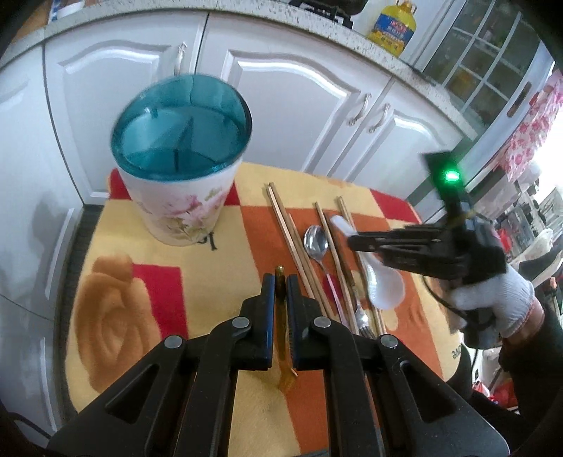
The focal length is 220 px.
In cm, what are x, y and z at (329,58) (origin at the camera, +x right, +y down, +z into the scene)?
(11.0, -37.4, 35.4)

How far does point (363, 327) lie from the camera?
0.232 m

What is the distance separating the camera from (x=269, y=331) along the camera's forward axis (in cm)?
7.7

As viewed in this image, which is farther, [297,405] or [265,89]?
[265,89]

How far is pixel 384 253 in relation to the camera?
0.175 metres

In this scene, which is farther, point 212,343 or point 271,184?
point 271,184

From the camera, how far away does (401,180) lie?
2.441 feet

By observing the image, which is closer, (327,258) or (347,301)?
(347,301)

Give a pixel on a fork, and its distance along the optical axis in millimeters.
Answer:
[362,320], 238 millimeters

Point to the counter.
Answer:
(287, 21)

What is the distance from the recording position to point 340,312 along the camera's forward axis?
0.774 ft

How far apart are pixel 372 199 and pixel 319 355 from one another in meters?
0.373

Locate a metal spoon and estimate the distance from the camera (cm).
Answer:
(316, 241), 27.6 cm

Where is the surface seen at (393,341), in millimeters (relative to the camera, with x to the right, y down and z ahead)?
(42, 41, 64)

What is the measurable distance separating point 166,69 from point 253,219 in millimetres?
393

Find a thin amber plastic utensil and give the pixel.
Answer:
(283, 338)

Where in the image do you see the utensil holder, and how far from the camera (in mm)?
[179,155], 164 mm

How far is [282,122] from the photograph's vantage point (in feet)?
1.637

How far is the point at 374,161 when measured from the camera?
64.7 cm

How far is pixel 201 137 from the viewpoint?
0.190 m

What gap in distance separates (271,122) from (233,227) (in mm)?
361

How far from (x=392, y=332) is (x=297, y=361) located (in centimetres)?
24.4
